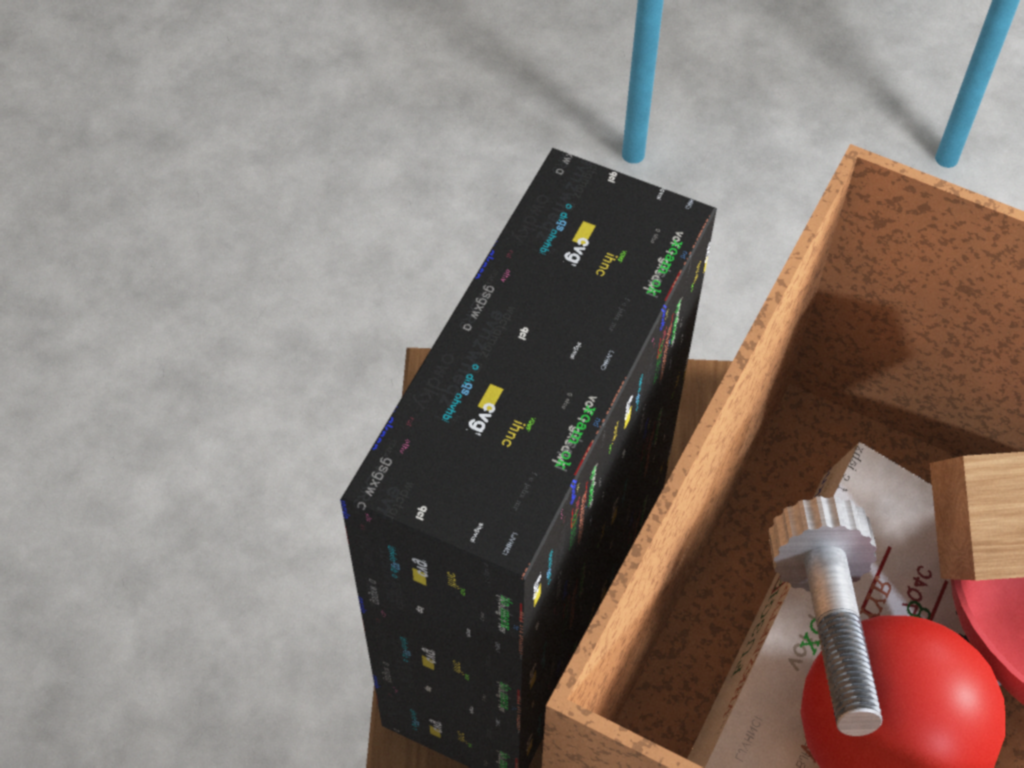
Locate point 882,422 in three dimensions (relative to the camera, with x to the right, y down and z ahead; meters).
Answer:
(0.175, 0.018, 0.738)

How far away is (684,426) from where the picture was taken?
2.432 ft

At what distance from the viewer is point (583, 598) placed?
61.2 cm

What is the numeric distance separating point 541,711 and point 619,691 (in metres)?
0.032

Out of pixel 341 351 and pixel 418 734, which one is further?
pixel 341 351

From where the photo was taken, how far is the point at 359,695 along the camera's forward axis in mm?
1530

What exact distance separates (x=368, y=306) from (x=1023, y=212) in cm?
123.3

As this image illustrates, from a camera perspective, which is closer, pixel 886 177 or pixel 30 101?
pixel 886 177

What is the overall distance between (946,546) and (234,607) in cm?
108.8

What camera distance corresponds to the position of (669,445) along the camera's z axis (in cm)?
68.3

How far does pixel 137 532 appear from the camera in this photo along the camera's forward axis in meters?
1.622

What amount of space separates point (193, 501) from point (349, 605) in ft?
0.678

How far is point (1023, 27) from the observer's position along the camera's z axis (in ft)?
6.603

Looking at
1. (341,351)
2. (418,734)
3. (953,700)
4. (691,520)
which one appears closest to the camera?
(953,700)

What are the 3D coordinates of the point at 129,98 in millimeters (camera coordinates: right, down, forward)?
(-474, -354, 1937)

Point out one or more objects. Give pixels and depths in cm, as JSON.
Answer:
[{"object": "bolt", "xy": [827, 569], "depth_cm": 57.0}]

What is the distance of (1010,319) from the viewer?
0.638 m

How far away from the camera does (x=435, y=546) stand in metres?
0.483
